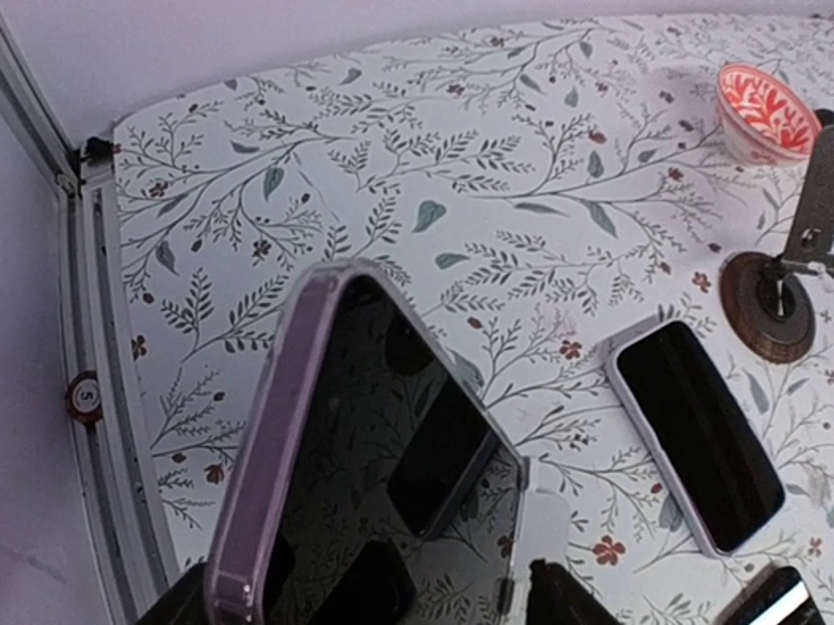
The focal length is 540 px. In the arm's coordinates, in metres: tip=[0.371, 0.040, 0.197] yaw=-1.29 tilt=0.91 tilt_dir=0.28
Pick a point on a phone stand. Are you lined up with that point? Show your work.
Phone stand: at (766, 302)
Going straight down, the gripper lands at: (377, 591)
Error right in the image ≈ 0.284 m
Error up in the image ≈ 0.161 m
Image right, in the arm's axes = (cos(yaw), sin(yaw)) = (cos(-1.29), sin(-1.29)) = (0.277, -0.961)
Image up, in the arm's axes = (-sin(yaw), cos(yaw)) = (0.961, 0.277)
Move = error right · image right + error up · image up = 0.284 · (0.277, -0.961) + 0.161 · (0.961, 0.277) = (0.233, -0.228) m
New position = tip + move = (0.371, 0.040) + (0.233, -0.228) = (0.604, -0.188) m
Length of the move = √(0.233² + (-0.228)²) = 0.326 m
Lined up (within 0.02 m)? 0.326 ≥ 0.02, so no
